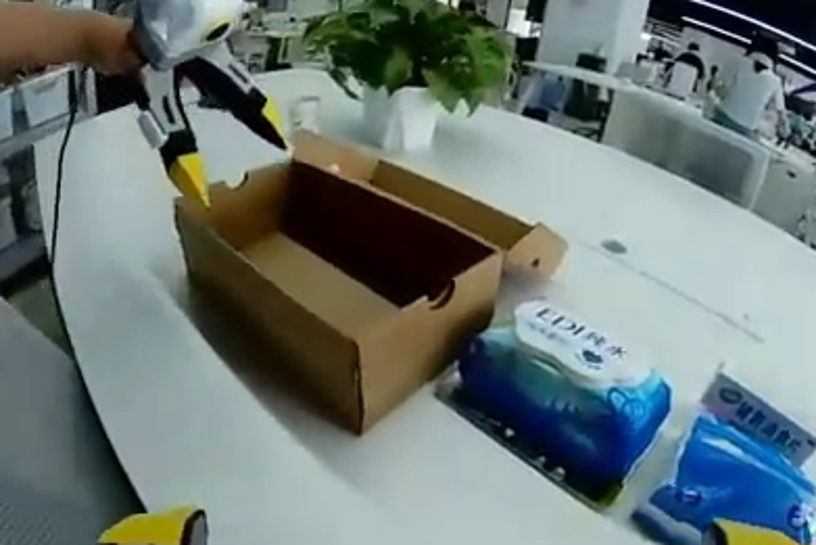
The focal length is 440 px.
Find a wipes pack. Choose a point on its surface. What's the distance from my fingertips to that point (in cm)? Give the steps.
Where the fingertips would meet: at (491, 497), depth ≈ 12.8 cm
Wipes pack: at (574, 395), depth ≈ 27.8 cm
Forward = object depth − fingertip depth = 27.8 − 12.8 = 15.0 cm
Right of the fingertips ≈ 6.7 cm
Down from the fingertips ≈ -0.4 cm
Distance = √(forward² + right² + down²) = √(15.0² + 6.7² + (-0.4)²) = 16.4 cm
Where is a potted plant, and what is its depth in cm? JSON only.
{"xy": [422, 55], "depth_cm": 64.5}
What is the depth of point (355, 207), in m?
0.42
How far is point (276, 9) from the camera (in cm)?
498.4
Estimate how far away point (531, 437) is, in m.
0.30
